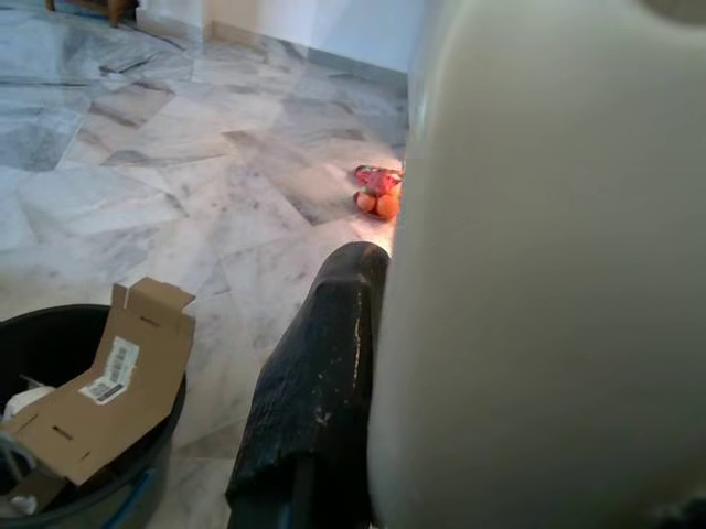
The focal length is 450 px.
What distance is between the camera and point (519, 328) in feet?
0.20

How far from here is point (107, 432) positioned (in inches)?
20.88

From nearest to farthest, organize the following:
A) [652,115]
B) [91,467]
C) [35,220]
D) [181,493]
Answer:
[652,115] < [91,467] < [181,493] < [35,220]

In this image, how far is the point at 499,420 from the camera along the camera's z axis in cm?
6.5

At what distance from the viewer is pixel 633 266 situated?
60 millimetres

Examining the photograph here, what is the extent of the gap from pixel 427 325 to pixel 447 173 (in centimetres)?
2.2

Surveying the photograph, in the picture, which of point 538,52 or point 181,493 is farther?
point 181,493

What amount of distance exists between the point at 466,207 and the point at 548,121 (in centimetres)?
1.7

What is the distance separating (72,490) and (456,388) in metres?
0.60

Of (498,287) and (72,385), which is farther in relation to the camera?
(72,385)

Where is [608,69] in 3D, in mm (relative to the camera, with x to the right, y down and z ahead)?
(35, -26, 61)

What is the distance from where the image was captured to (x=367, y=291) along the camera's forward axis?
0.242ft

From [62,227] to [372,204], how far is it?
2.775 ft

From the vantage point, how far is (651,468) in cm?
6.3

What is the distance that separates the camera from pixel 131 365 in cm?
58.7

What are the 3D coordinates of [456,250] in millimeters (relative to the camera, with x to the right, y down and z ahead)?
(15, -1, 64)

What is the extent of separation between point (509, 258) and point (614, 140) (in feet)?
0.07

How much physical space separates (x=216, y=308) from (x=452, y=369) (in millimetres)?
1020

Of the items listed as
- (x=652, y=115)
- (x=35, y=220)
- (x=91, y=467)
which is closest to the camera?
(x=652, y=115)

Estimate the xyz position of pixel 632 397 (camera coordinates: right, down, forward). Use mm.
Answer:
(38, 19, 61)

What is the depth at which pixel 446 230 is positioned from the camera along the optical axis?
0.06m

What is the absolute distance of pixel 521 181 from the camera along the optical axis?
0.205ft

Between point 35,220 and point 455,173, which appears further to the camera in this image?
point 35,220
